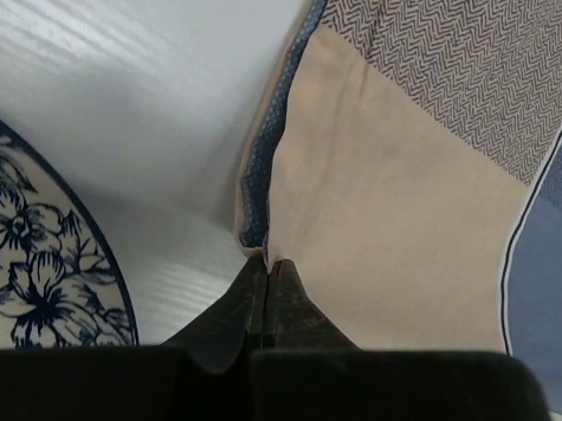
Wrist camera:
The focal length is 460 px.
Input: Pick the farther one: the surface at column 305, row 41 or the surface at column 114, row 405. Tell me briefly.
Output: Probably the surface at column 305, row 41.
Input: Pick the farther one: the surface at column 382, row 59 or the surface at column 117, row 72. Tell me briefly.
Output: Probably the surface at column 382, row 59.
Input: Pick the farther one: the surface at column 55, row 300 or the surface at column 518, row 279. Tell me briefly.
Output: Probably the surface at column 518, row 279.
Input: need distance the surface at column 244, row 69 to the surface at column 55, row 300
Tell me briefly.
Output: About 0.101 m apart.
